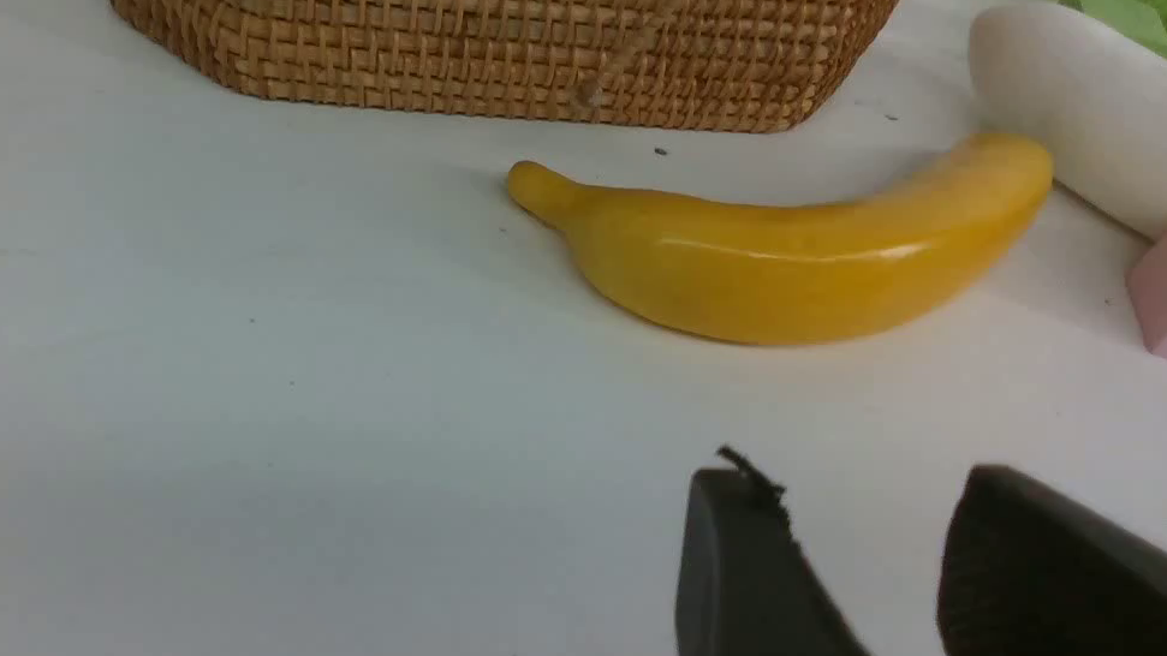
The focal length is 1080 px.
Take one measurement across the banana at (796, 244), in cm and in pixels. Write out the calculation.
True size: about 12.8 cm
Edge pixels: (573, 258), (1023, 230)
Size in the image = sqrt((1023 - 573)^2 + (258 - 230)^2) = 451 px
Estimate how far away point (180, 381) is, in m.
0.243
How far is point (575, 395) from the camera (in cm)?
26.9
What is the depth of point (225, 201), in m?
0.289
